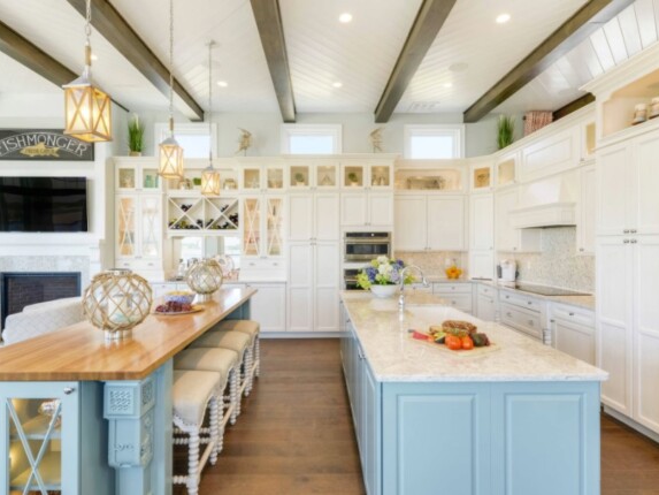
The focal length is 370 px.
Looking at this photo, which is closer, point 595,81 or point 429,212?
point 595,81

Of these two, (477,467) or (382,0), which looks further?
(382,0)

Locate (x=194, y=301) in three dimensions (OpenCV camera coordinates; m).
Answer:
(-1.17, 0.46, 3.14)

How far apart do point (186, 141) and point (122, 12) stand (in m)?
2.75

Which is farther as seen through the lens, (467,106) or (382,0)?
(467,106)

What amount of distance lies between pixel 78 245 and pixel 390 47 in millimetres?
4924

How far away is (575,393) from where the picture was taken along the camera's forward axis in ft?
5.11

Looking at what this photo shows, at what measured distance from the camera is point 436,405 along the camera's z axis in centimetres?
154

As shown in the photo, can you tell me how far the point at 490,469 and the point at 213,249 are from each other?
515cm

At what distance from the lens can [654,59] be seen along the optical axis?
2.63m

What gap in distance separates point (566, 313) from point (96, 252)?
5.84 metres

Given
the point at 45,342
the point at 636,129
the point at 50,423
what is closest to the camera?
the point at 50,423

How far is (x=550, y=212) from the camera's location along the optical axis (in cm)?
419

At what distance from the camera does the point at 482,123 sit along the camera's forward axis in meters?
5.95

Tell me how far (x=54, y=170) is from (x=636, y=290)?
678 cm

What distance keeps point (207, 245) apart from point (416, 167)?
3581 mm

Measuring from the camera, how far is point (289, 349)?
4.90 meters

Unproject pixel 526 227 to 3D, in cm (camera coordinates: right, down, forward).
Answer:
(248, -26, 475)

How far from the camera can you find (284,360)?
14.5 feet

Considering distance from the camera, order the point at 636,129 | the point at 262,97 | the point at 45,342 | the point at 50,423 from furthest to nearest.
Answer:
the point at 262,97 → the point at 636,129 → the point at 45,342 → the point at 50,423

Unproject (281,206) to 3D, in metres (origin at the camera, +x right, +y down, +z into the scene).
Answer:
(-0.76, -0.63, 5.68)

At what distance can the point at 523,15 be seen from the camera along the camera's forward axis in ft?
11.0

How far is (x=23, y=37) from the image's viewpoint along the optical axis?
3636 millimetres
